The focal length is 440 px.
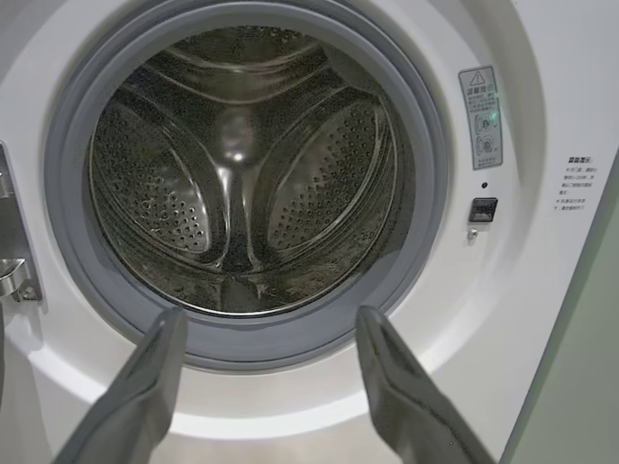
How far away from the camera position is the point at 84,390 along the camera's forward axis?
1.336 ft

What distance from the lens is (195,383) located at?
0.439 meters

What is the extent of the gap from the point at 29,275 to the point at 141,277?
10.3 centimetres

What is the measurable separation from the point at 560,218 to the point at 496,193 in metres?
0.058

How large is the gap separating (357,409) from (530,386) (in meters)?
0.190

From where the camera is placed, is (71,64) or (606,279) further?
(606,279)

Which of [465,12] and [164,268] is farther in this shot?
[164,268]

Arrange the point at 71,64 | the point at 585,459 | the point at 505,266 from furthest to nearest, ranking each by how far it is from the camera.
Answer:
the point at 585,459 → the point at 505,266 → the point at 71,64

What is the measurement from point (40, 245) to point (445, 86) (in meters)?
0.350

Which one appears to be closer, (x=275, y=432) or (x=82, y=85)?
(x=82, y=85)

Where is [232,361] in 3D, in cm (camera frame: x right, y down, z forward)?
(-7.9, 13.3, 43.6)

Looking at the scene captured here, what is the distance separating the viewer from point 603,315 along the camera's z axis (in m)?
0.454

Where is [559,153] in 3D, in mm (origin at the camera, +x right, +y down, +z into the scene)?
(196, -61, 367)

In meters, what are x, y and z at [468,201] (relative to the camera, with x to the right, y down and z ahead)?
(0.135, -0.025, 0.395)

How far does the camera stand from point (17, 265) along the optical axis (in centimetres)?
34.5

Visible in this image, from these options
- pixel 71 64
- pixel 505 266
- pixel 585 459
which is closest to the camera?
pixel 71 64

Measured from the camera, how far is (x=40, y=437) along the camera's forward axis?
0.419 metres

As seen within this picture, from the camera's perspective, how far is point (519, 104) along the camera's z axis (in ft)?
1.173

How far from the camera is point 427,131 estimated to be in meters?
0.360

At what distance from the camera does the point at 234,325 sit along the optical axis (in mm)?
470

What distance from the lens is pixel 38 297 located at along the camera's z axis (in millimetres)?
371

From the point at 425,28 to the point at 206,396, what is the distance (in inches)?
15.40

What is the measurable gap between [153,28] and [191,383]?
328mm
